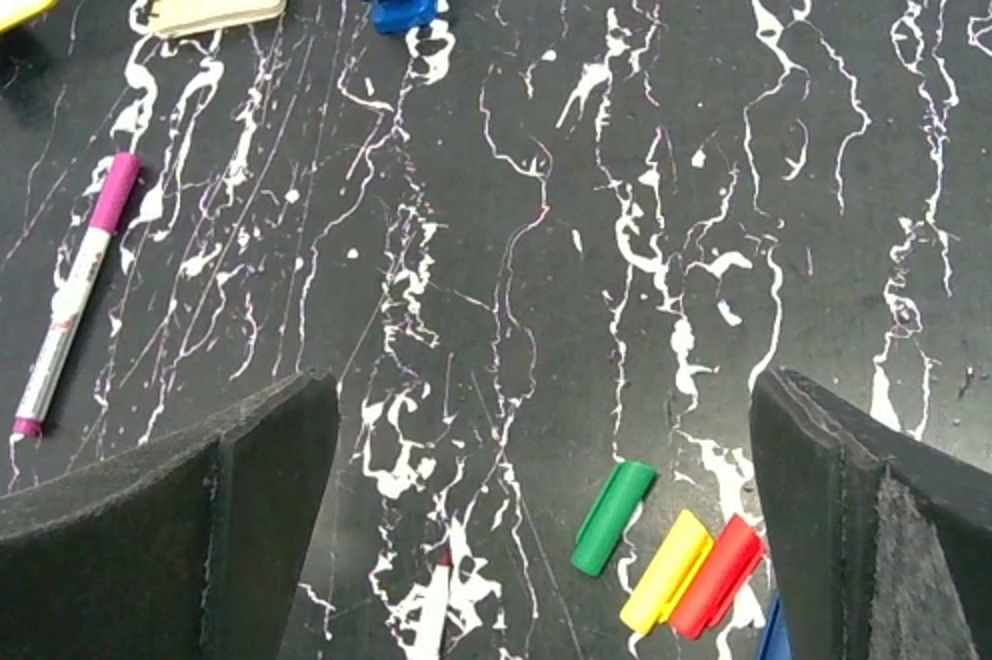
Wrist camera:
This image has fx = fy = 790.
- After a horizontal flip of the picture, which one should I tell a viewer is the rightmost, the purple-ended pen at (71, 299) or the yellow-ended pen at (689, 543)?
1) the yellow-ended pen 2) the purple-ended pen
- 2) the purple-ended pen
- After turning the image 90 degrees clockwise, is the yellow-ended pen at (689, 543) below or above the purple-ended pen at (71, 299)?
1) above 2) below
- 2) below
